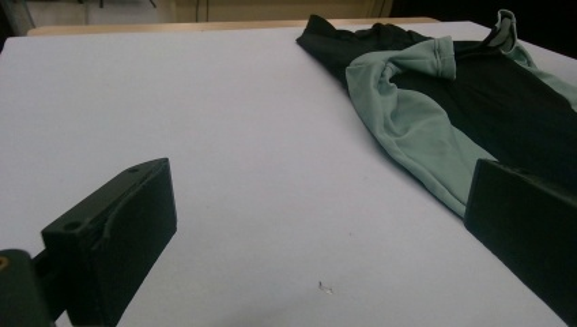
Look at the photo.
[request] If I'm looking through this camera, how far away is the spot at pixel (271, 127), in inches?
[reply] Approximately 9.4 in
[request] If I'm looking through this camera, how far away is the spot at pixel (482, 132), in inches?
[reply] Approximately 9.7 in
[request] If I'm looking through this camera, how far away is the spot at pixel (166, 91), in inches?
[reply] Approximately 10.3 in
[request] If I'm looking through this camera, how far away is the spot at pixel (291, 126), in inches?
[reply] Approximately 9.6 in
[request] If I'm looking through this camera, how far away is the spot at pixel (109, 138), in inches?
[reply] Approximately 8.0 in
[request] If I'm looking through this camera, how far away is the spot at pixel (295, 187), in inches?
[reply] Approximately 7.5 in
